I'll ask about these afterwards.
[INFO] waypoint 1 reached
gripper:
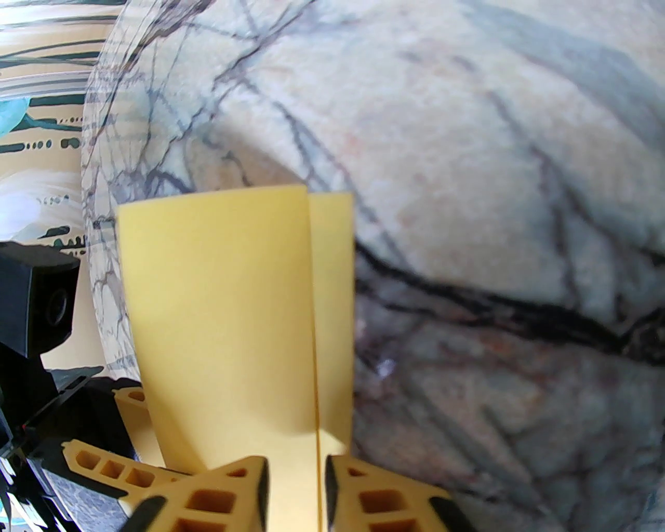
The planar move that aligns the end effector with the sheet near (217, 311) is 2.6 centimeters to the left and 2.9 centimeters up.
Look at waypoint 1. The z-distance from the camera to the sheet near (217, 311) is 9.8 centimeters.
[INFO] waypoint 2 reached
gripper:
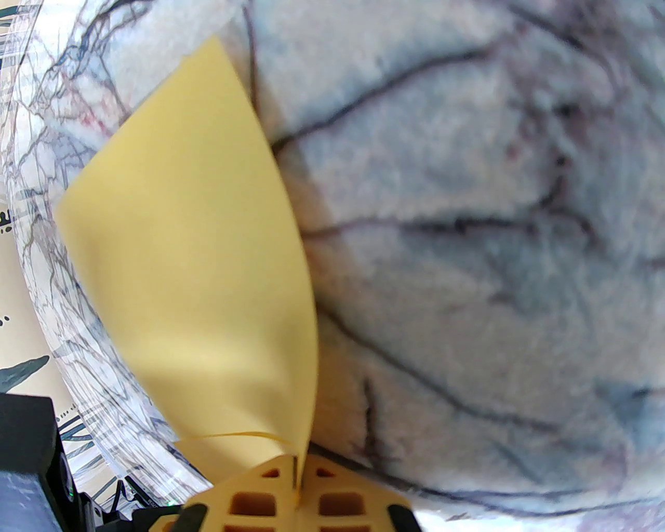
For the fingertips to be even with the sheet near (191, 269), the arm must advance 2.8 centimeters.
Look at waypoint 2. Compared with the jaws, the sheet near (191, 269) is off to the left.
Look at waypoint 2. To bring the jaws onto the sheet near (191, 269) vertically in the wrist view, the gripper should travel 4.0 centimeters up.
